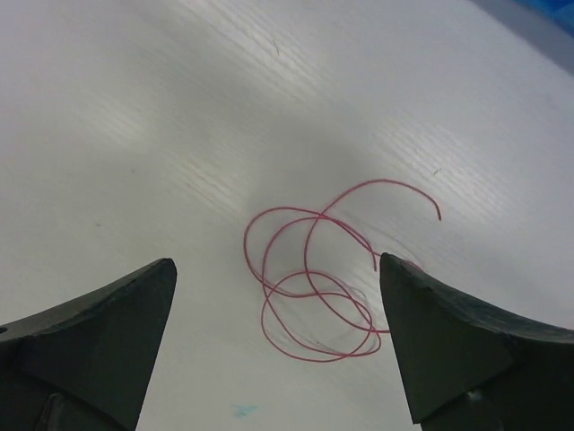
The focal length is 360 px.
Estimate the camera's range to pixel (551, 163).
Answer:
19.7 centimetres
At what distance from the camera does pixel (287, 198) appear?
Answer:
21.4 centimetres
How far away from the viewer does pixel (462, 211) sit?
Answer:
20.7 centimetres
